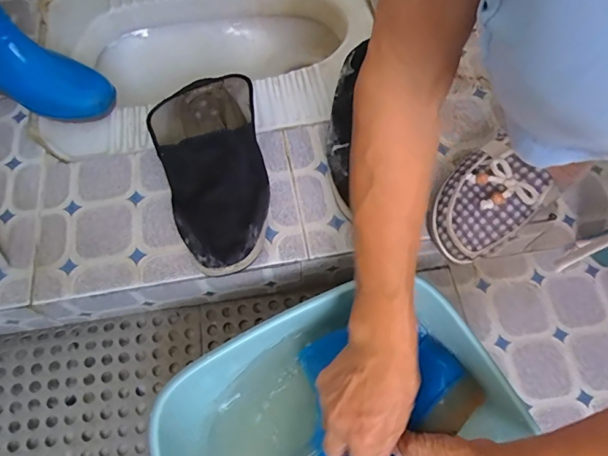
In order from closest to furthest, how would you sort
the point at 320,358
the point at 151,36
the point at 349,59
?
the point at 320,358 → the point at 349,59 → the point at 151,36

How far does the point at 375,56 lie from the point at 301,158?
20.8 cm

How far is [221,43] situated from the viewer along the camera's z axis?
755 mm

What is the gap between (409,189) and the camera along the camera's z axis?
0.355 metres

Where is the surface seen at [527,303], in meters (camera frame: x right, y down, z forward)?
(0.290, 0.098, 0.565)

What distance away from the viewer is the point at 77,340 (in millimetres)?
527

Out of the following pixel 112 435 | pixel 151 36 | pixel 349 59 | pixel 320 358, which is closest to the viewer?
pixel 320 358

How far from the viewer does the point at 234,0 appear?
68.4cm

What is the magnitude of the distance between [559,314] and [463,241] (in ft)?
0.711

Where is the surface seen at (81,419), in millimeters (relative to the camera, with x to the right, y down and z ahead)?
(-260, 223, 489)

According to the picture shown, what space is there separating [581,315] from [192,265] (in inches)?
19.52

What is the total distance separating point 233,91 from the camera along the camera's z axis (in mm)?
537

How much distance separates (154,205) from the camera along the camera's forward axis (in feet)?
1.649

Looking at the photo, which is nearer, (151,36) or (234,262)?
(234,262)

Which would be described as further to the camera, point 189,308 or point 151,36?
point 151,36

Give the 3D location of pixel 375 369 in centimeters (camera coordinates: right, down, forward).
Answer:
(5.8, 11.7, 35.4)

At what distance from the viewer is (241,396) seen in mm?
450

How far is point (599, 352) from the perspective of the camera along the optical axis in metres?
0.541

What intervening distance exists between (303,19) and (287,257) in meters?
0.449

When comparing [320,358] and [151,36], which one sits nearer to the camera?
[320,358]

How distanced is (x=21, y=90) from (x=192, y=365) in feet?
1.434

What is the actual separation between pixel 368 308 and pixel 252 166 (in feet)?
0.684

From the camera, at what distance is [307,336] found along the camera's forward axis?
18.11 inches
